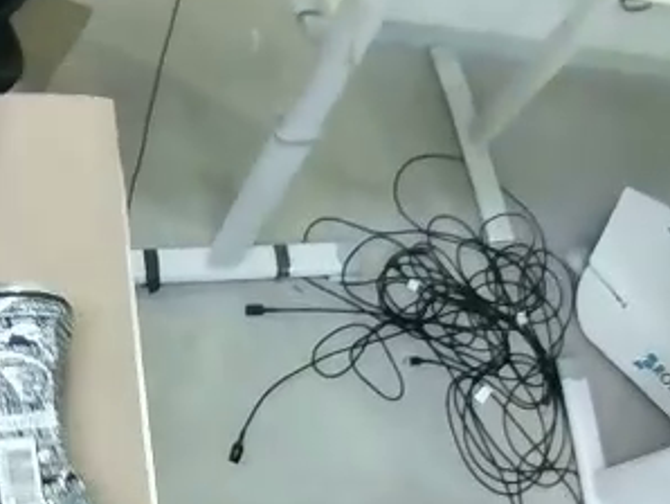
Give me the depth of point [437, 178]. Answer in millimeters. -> 1587 millimeters
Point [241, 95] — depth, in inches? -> 59.0 inches
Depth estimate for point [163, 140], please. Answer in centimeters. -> 139.9 centimeters
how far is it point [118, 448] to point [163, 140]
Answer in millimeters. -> 1113 millimeters
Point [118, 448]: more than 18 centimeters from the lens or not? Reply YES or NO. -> YES
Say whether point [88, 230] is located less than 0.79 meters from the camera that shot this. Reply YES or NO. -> YES
